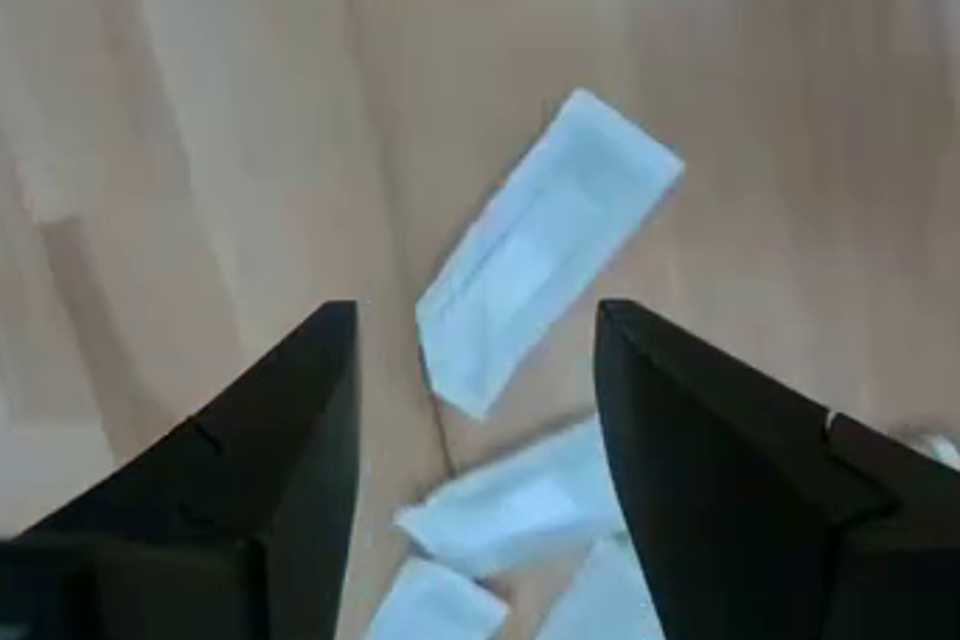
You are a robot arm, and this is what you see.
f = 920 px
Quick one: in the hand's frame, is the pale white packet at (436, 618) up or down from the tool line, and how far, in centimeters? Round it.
9 cm down

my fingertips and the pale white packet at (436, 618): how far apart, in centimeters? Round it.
about 10 cm

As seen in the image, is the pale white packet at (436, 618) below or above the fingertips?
below

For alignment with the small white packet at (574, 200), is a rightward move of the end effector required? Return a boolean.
true

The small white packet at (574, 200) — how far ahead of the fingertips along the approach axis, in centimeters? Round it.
about 5 cm

